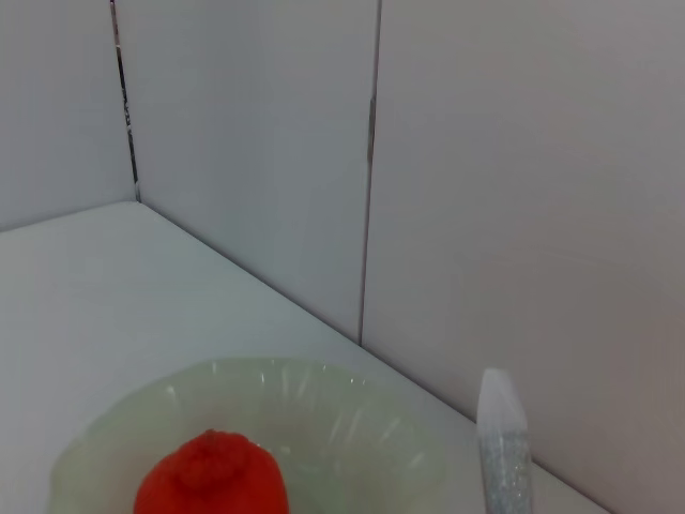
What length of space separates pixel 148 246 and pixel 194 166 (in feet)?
0.336

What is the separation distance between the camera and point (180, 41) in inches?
24.75

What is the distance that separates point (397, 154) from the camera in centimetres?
45.7

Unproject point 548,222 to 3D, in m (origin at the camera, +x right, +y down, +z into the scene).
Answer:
(0.117, -0.021, 0.382)

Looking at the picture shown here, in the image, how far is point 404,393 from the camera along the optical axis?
0.508m

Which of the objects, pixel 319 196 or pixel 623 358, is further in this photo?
pixel 319 196

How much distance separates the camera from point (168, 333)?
56.7 centimetres

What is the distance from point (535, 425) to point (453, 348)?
77mm

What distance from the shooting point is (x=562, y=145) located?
14.15 inches

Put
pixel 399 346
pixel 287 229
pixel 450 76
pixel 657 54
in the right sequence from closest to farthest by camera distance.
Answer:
1. pixel 657 54
2. pixel 450 76
3. pixel 399 346
4. pixel 287 229

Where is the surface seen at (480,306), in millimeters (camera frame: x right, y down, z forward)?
(89, 33, 445)

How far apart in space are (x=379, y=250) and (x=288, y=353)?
4.82 inches

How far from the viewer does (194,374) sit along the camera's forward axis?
429mm

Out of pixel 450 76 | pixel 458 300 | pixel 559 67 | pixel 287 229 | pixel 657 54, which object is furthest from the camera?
pixel 287 229

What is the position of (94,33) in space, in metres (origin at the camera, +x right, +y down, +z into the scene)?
(-0.276, -0.244, 0.709)

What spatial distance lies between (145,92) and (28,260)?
0.713 ft

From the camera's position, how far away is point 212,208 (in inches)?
27.10

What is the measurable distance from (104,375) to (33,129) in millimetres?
336

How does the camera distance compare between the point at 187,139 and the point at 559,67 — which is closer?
the point at 559,67

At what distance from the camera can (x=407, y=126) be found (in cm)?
44.2

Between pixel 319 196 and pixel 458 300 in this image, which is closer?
pixel 458 300

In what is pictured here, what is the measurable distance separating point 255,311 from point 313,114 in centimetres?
19.6

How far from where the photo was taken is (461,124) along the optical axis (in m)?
0.407
